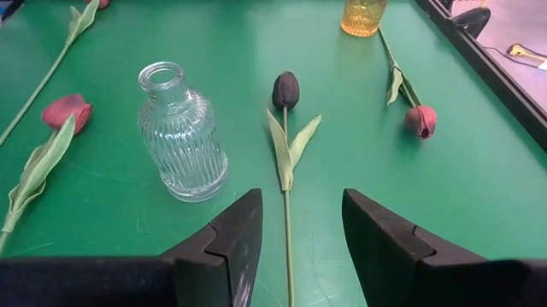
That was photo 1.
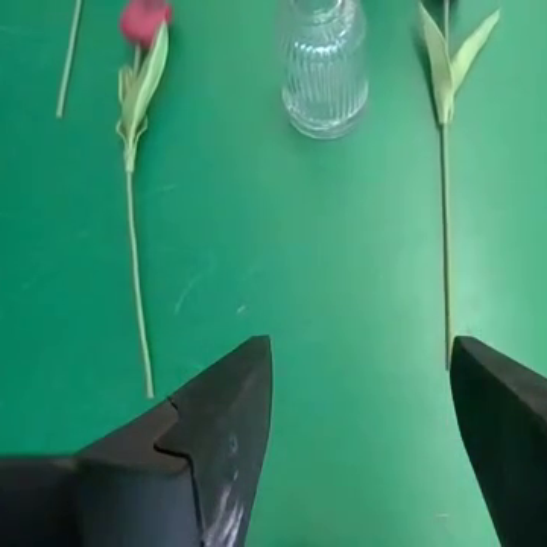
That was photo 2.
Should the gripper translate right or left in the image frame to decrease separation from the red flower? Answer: left
